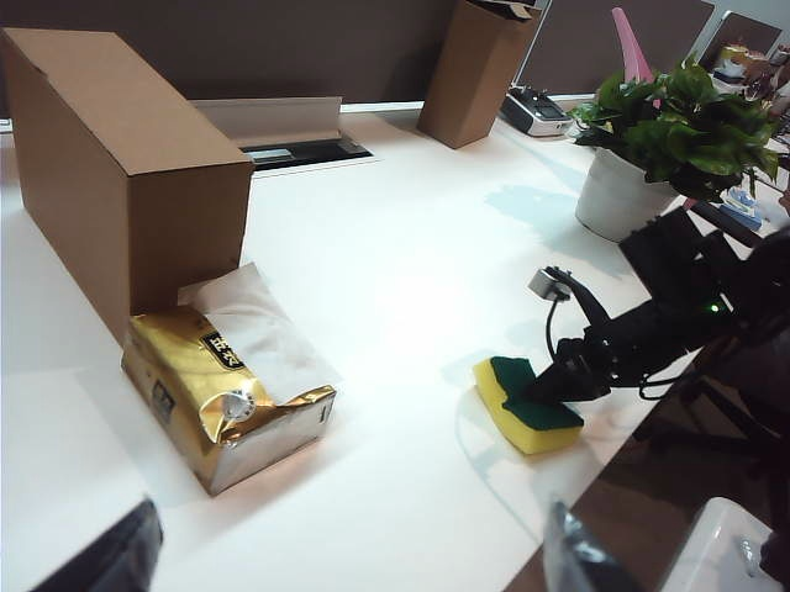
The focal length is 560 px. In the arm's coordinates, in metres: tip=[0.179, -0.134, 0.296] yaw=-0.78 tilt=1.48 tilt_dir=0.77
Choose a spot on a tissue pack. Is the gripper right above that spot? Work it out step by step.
Tissue pack: pixel (227, 394)
Where the gripper would land: below the image
Offset right in the image ≈ -0.065 m
Offset up in the image ≈ 0.222 m
Image right, in the arm's axes = (cos(yaw), sin(yaw)) = (cos(-0.78), sin(-0.78)) = (0.711, -0.703)
Image up, in the arm's axes = (-sin(yaw), cos(yaw)) = (0.703, 0.711)
Move = offset right × image right + offset up × image up = -0.065 × (0.711, -0.703) + 0.222 × (0.703, 0.711) = (0.110, 0.204) m
New position = tip + move = (0.179, -0.134) + (0.110, 0.204) = (0.289, 0.070) m
Length of the move = √(0.110² + 0.204²) = 0.232 m
Lined up (within 0.02 m)? 0.232 ≥ 0.02, so no
